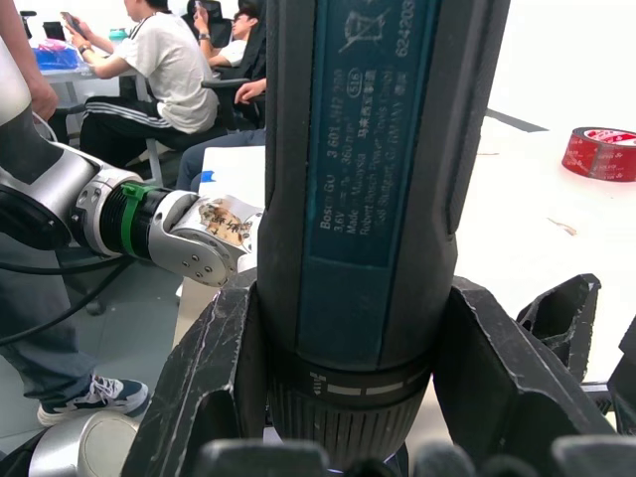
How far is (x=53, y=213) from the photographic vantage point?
264mm

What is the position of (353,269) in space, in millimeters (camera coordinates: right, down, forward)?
(6, 5, 62)

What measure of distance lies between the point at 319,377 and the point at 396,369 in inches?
0.56

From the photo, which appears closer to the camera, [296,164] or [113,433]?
[296,164]

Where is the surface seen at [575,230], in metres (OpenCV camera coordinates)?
(0.283, -0.007, 0.423)

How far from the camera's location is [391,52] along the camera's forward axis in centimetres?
5.3

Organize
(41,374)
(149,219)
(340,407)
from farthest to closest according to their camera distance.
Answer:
1. (41,374)
2. (149,219)
3. (340,407)

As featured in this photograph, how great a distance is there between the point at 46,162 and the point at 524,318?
30.5cm

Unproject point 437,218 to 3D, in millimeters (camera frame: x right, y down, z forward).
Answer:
(19, -3, 60)

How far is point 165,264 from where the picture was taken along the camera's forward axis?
28.4 cm

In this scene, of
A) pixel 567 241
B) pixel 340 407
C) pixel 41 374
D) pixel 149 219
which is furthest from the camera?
pixel 41 374

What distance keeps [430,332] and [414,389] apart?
0.049ft

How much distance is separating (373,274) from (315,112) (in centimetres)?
2.6

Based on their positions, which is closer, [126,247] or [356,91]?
[356,91]

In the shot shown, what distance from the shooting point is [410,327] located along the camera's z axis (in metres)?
0.068

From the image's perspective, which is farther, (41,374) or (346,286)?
(41,374)

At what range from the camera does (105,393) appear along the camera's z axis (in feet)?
3.305

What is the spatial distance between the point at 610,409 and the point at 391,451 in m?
0.138

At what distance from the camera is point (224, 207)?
27.6 centimetres

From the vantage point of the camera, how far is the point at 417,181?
5.8 centimetres

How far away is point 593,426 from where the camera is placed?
0.170 feet

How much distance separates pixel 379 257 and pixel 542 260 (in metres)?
0.368

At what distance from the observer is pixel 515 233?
414 millimetres
